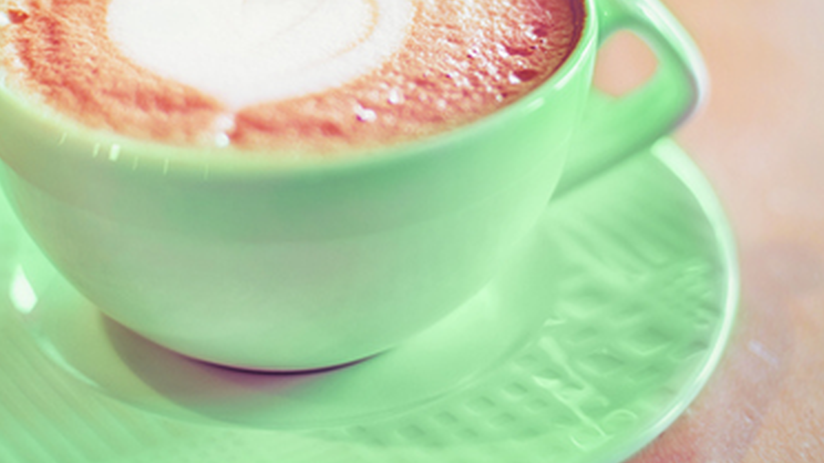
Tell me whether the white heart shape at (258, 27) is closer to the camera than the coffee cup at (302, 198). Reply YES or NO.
NO.
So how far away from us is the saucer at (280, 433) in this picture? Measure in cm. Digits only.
25
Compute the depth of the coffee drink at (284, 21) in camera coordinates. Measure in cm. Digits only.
27
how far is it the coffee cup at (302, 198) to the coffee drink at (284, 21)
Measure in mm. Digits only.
56
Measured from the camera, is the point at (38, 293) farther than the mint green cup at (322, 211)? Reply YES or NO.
YES.
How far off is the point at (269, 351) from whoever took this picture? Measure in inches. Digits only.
10
